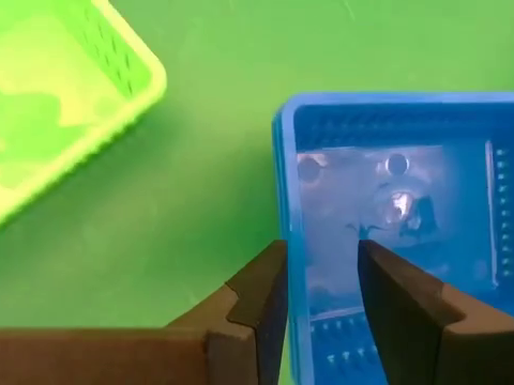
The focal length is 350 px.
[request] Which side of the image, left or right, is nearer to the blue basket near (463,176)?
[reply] right
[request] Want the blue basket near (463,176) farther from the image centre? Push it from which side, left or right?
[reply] left
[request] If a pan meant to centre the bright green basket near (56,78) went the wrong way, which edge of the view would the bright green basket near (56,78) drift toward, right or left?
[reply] left
